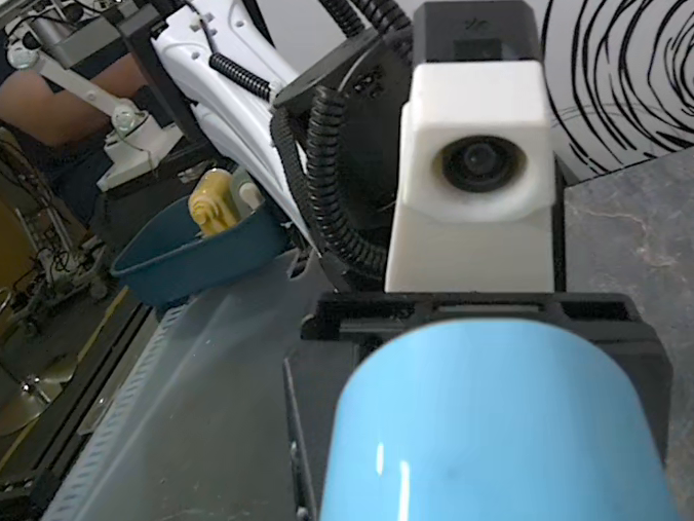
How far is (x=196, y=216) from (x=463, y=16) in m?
0.723

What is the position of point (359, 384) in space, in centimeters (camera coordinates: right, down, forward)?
(0.3, 1.8, 11.5)

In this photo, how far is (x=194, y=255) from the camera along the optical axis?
82.0cm

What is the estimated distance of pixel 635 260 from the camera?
515 mm

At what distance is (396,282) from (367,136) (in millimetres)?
60

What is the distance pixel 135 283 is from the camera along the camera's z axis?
873 millimetres

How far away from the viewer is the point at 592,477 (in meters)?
0.090

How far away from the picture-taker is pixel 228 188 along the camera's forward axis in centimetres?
86.7

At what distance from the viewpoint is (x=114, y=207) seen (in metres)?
1.485

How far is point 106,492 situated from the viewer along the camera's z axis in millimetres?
678

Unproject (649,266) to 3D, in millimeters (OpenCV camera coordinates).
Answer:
(227, 3, 504)

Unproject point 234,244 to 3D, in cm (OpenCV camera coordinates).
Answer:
(-12.5, -2.2, 79.9)

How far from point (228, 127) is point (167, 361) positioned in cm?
39.1

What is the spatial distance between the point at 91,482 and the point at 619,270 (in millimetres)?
520

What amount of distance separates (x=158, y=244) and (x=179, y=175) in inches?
16.99

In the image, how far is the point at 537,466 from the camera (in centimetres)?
9.1

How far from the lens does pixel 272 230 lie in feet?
2.636
